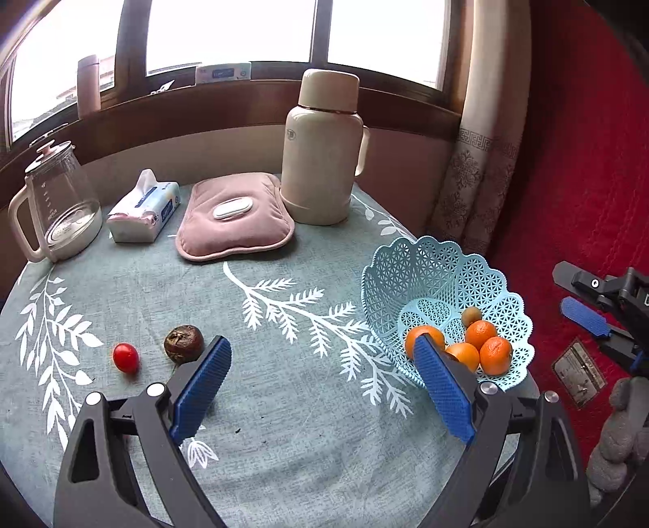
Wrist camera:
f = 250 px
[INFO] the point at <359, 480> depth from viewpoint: 14.2 centimetres
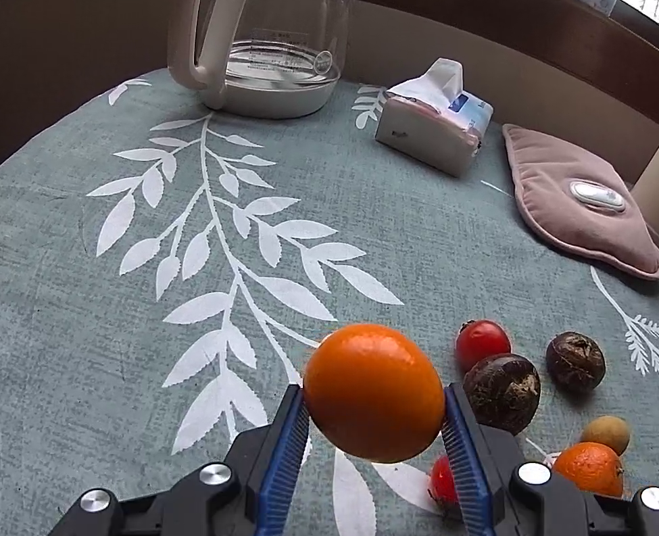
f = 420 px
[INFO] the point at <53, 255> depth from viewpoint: 19.8 centimetres
